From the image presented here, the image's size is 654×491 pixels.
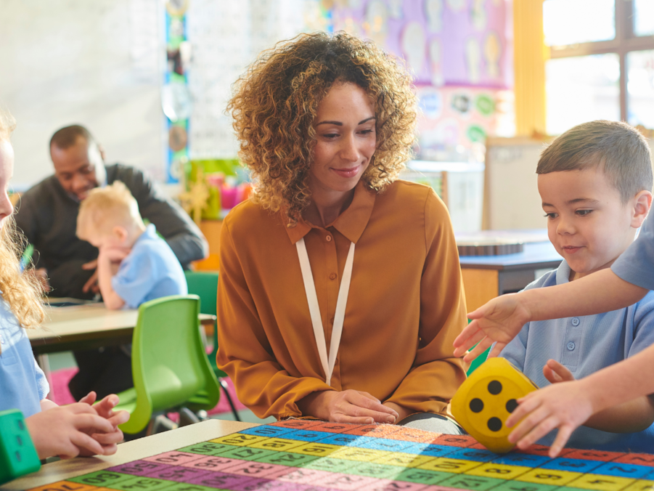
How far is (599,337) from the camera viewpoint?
1.35 meters

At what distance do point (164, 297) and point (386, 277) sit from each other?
4.05 feet

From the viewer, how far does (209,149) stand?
6.43 m

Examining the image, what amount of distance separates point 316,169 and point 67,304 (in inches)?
70.8

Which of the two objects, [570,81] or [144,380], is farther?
[570,81]

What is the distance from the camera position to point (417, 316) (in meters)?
1.53

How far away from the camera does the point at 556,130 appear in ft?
26.9

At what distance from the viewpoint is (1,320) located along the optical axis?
1.09 meters

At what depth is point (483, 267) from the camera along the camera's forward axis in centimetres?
247

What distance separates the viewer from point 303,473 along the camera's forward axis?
0.88 metres

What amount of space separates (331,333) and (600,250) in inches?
21.7

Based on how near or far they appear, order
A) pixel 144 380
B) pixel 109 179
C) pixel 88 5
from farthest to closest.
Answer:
pixel 88 5 > pixel 109 179 > pixel 144 380

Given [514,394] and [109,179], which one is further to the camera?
[109,179]

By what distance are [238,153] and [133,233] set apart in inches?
52.0

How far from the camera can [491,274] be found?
2.44 meters

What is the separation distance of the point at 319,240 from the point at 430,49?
706cm

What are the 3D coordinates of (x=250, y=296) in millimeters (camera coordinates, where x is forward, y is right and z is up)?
(1553, -166, -110)

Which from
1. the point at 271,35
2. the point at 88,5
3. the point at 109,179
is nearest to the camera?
the point at 109,179

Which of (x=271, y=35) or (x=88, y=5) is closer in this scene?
(x=88, y=5)

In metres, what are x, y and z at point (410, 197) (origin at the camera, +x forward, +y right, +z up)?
(1.58, 0.18, 0.10)

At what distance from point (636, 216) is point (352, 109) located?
1.99ft

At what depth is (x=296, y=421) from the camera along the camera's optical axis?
118 cm

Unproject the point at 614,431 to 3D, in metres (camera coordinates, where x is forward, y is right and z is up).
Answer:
(1.20, 0.46, -0.30)
